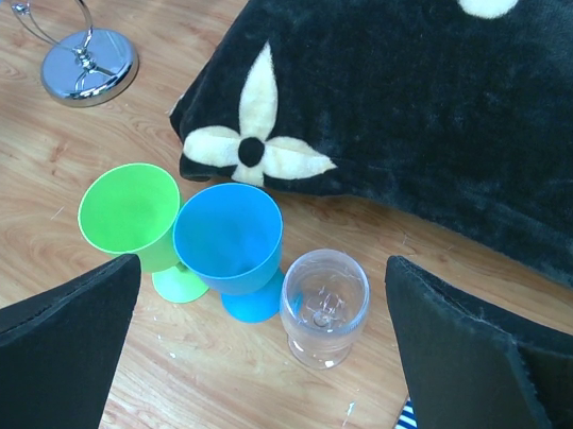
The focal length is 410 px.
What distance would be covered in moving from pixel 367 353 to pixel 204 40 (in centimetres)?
51.9

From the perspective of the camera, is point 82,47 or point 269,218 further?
point 82,47

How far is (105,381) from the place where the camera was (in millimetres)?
120

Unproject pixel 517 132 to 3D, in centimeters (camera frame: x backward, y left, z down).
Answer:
(-30.7, -17.1, -6.1)

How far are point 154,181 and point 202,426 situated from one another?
24.8 cm

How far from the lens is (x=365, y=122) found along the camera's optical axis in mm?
353

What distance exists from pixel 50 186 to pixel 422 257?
0.484m

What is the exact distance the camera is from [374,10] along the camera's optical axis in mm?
333

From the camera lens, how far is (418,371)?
116mm

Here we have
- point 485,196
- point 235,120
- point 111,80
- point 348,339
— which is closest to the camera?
point 348,339

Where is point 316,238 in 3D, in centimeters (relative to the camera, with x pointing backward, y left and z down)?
(-49.3, -3.5, 2.8)

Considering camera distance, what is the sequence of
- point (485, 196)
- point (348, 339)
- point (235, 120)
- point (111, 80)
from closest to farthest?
point (348, 339)
point (485, 196)
point (235, 120)
point (111, 80)

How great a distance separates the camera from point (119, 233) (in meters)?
0.372

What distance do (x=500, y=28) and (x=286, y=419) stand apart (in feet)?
1.280

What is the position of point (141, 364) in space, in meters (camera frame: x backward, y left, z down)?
(-0.438, 0.154, 0.161)

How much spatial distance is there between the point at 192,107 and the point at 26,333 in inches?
14.34

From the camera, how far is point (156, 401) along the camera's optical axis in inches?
16.58

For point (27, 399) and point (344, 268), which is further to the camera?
point (344, 268)

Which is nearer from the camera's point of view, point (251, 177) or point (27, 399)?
point (27, 399)

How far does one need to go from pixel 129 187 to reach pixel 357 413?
0.309 meters

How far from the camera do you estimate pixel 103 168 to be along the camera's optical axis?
0.552m

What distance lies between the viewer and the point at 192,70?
0.623 m

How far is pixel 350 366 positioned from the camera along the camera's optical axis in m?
0.428
